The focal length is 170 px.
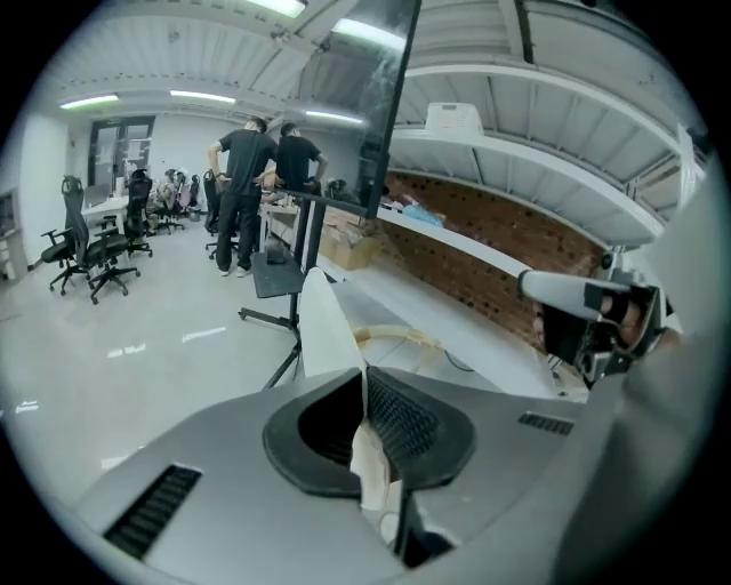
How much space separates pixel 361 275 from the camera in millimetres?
1062

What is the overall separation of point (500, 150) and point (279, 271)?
1.09 m

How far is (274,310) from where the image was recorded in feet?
4.69

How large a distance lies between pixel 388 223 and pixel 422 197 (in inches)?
15.23

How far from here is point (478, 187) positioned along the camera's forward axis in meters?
0.96

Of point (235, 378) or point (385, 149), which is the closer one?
point (385, 149)

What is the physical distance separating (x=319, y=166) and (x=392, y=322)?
130.6cm

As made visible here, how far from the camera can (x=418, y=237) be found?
138.1cm

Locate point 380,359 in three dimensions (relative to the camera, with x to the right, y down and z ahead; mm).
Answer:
(111, 475, 1075)

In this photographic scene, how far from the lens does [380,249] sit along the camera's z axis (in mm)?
1658

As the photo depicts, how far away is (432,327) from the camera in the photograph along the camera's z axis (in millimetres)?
770

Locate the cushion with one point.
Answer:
[324,331]

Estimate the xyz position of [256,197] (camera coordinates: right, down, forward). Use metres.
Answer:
(-1.100, -0.923, 1.472)

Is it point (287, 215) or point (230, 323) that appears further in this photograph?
point (287, 215)

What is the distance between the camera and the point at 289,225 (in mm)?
2735

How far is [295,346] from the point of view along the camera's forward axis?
1.00 metres

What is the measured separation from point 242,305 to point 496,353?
73.48 inches
